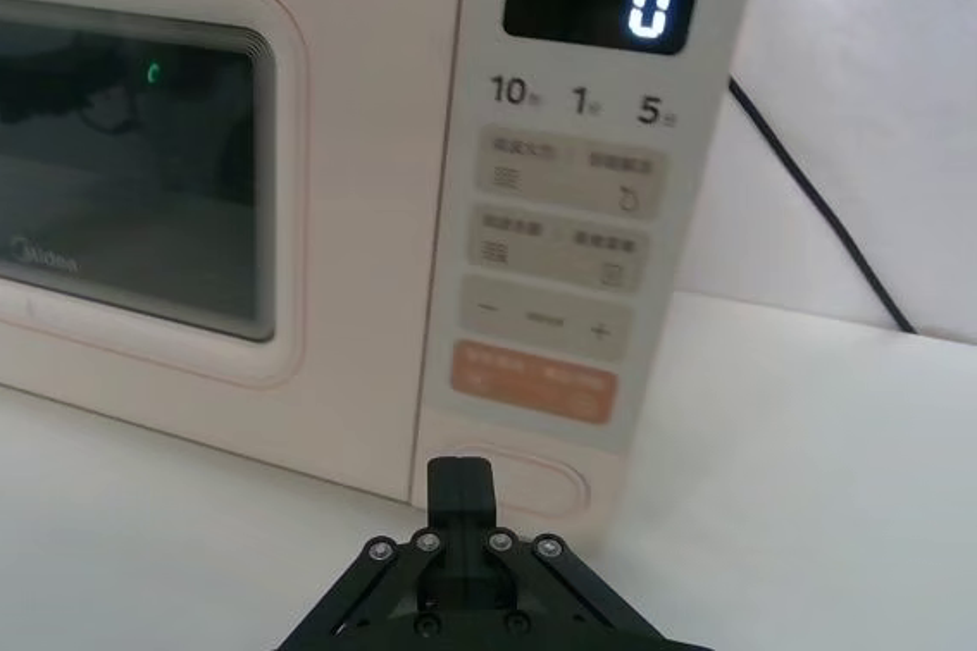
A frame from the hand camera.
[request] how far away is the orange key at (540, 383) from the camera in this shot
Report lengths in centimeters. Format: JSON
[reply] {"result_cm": 26.1}
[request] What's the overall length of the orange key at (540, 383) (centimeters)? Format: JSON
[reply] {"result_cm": 6.2}
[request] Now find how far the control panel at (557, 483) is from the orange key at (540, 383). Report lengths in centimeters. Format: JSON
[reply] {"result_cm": 4.9}
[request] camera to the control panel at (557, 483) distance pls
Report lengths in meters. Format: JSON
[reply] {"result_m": 0.278}
